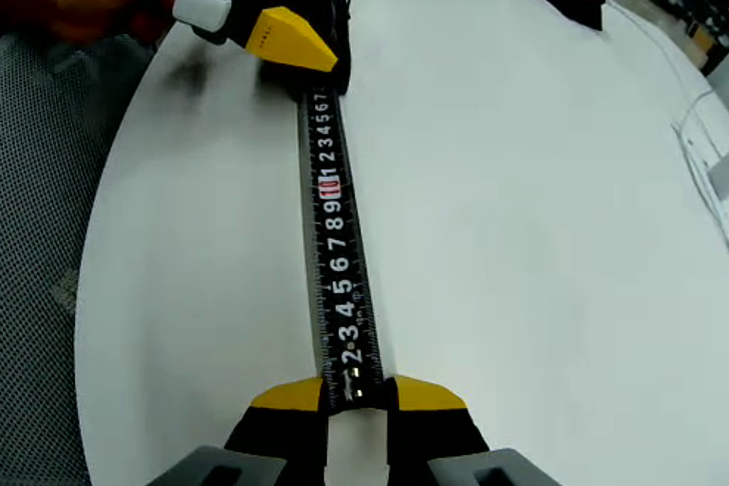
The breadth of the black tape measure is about 2.1 centimeters.
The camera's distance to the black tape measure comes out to 10.5 centimeters.
